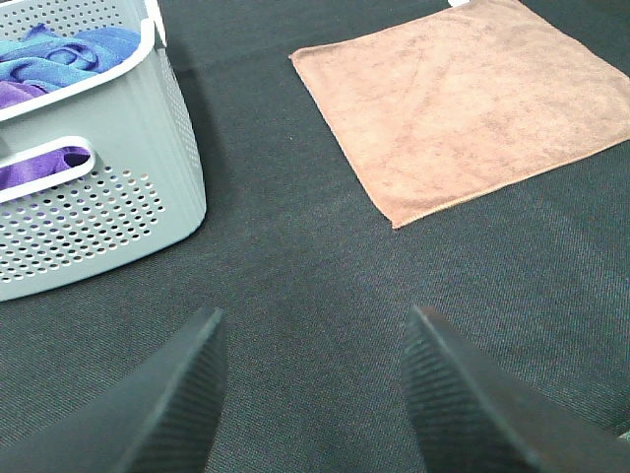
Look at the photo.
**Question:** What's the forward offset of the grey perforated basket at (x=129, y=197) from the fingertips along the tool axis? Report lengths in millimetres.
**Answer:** Roughly 270 mm.

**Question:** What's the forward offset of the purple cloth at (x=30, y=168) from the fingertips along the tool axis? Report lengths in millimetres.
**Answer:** Roughly 239 mm.

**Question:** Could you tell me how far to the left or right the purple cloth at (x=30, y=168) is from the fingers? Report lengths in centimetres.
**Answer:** From here, 19.8 cm to the left.

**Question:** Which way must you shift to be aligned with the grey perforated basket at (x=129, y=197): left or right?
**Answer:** Confirmed: left.

